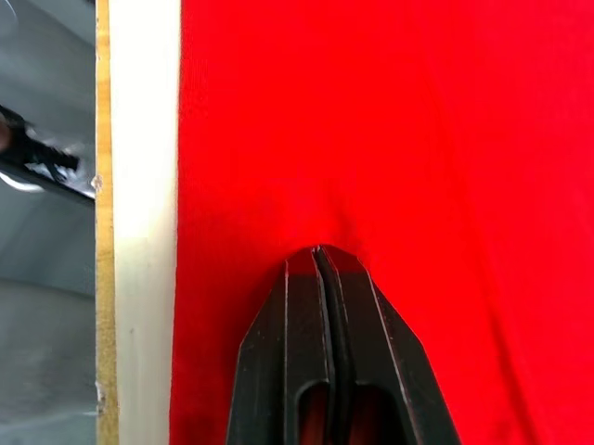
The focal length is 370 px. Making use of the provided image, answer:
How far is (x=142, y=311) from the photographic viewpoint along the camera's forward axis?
0.088 m

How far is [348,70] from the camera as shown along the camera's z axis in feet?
0.354

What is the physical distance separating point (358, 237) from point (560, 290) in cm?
5.6

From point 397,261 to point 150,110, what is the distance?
0.260ft

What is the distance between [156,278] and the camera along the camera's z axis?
9.0 centimetres

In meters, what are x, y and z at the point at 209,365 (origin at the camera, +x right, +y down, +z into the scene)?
(-0.021, 0.034, 0.086)

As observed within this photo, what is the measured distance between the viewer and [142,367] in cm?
8.6

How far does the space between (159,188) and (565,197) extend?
115 mm

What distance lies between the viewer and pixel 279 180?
0.097 metres

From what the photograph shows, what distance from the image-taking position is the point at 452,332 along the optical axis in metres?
0.092

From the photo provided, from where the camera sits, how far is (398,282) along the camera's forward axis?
0.313 ft

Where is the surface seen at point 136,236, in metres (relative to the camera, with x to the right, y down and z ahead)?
(-0.041, 0.004, 0.092)

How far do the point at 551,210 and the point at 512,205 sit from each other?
12 millimetres

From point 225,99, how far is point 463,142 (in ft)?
0.229

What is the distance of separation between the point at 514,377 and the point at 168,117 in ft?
0.373

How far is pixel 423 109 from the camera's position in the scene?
10.6 cm

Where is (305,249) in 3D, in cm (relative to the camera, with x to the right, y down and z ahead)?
(0.2, 0.7, 9.2)

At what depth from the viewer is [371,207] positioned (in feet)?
0.327
